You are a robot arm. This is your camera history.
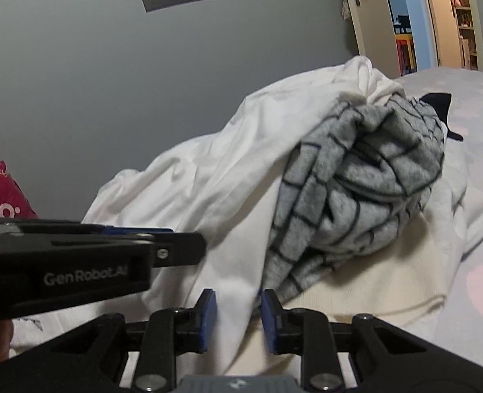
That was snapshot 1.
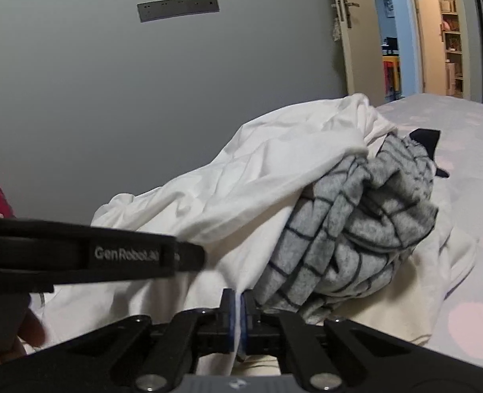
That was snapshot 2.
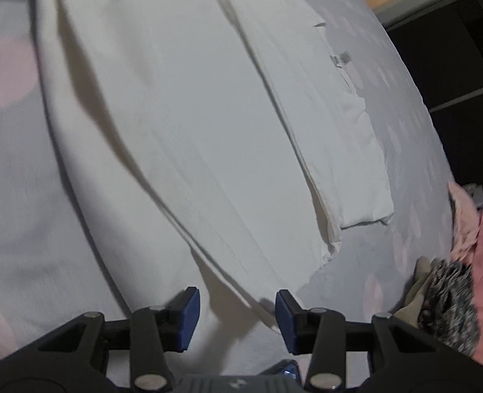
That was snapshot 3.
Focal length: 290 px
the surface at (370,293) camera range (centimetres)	32.0
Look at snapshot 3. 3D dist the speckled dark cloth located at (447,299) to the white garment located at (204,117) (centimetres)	39.6
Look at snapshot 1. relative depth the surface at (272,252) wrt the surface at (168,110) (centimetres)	-101.0
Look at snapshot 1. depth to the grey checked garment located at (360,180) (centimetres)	17.3
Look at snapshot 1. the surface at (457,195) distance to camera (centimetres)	22.9
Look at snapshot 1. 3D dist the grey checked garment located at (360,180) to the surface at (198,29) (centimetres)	121.5
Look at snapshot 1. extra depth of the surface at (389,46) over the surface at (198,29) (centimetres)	58.1
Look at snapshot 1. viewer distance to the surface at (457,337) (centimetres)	14.4
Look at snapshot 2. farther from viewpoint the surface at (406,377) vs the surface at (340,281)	surface at (340,281)
